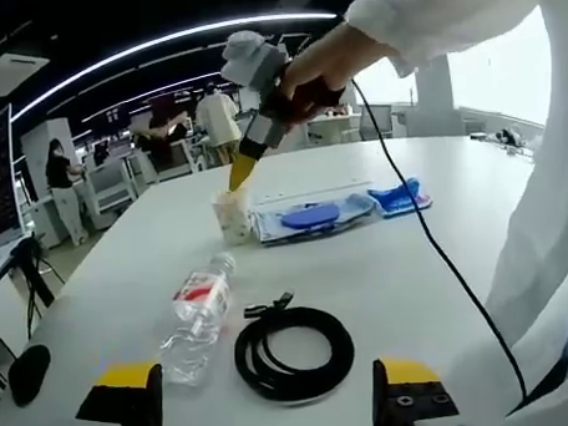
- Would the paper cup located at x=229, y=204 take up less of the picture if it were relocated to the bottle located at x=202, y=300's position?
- no
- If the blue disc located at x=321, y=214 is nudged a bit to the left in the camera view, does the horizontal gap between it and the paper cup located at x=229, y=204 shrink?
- yes
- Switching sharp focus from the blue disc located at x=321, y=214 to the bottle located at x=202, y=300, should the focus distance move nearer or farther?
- nearer
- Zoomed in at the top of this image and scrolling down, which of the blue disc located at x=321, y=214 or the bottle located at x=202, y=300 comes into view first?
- the blue disc
